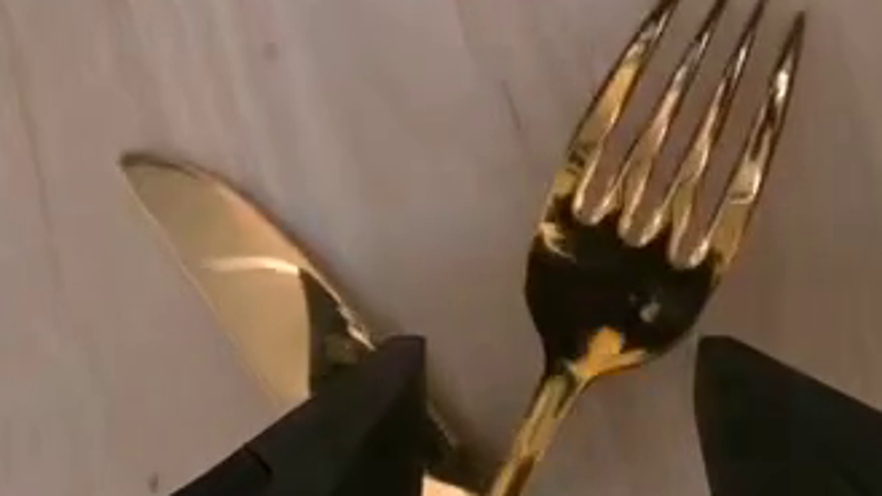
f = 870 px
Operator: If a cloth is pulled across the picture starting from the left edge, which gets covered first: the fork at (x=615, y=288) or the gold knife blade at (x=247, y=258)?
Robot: The gold knife blade.
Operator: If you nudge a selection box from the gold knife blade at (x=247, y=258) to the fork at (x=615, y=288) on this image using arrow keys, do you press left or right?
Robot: Right.
